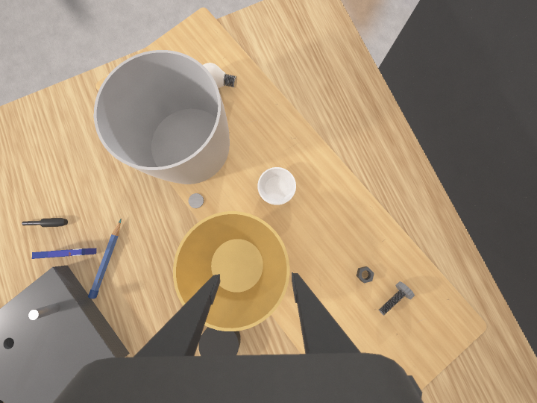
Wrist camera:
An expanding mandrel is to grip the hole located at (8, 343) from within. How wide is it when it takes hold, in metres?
approx. 0.014 m
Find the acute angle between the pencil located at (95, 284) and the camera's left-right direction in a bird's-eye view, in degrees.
approx. 74°
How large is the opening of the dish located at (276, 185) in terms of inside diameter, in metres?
approx. 0.050 m
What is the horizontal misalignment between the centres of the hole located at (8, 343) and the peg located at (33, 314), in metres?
approx. 0.071 m
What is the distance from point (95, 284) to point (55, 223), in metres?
approx. 0.106 m
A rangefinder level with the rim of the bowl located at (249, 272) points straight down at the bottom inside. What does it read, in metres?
approx. 0.052 m
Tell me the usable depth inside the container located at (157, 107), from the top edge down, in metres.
approx. 0.112 m
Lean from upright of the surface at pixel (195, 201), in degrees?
approx. 90°
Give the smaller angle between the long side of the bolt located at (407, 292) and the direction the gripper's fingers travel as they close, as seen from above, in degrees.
approx. 39°
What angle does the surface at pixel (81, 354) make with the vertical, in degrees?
approx. 90°
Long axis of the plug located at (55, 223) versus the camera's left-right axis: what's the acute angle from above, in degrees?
approx. 2°
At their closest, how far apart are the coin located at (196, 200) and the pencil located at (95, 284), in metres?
approx. 0.098 m
